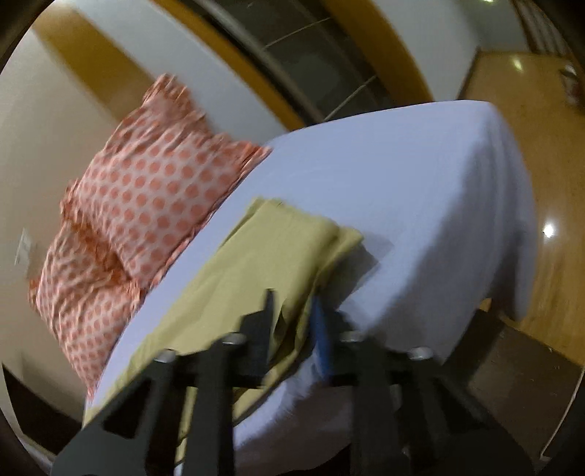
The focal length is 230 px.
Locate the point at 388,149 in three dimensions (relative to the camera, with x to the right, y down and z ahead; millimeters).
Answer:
(74, -69, 153)

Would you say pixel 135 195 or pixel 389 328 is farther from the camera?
pixel 135 195

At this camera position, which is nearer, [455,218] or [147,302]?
[455,218]

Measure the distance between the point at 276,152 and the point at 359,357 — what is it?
406 millimetres

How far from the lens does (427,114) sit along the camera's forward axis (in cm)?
14.5

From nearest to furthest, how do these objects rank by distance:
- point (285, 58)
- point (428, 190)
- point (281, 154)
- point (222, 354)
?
point (222, 354) < point (428, 190) < point (281, 154) < point (285, 58)

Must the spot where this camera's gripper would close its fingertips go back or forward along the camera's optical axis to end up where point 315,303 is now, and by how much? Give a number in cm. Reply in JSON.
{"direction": "back", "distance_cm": 3.2}

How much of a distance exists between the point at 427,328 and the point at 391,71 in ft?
4.39

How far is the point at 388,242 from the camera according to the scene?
10.0 centimetres

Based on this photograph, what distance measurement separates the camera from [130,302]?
446 mm

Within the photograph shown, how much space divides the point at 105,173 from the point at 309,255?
21.27 inches

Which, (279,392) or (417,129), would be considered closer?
(279,392)

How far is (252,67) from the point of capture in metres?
0.54

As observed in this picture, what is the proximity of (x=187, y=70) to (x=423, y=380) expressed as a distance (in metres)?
0.76

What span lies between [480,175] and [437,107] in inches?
3.84

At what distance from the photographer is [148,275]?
0.42 metres

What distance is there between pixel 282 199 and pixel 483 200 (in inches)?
7.11

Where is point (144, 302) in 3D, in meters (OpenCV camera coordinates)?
(-0.333, 0.145, 0.415)

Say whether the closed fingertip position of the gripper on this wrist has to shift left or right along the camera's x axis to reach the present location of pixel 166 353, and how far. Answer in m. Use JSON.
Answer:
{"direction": "left", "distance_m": 0.047}

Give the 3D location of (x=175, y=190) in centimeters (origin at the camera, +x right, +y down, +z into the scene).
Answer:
(-23.2, -9.4, 39.8)

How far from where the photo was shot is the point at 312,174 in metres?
0.22

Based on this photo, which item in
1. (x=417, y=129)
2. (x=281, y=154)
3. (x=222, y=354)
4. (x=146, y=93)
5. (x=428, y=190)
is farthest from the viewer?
(x=146, y=93)

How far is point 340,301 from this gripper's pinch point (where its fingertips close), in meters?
0.04

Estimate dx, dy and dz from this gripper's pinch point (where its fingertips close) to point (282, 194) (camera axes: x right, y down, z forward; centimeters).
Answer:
(-1.1, -8.3, 10.5)

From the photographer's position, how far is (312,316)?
94 mm

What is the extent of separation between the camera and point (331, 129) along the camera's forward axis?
279mm

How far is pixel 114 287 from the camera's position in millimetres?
483
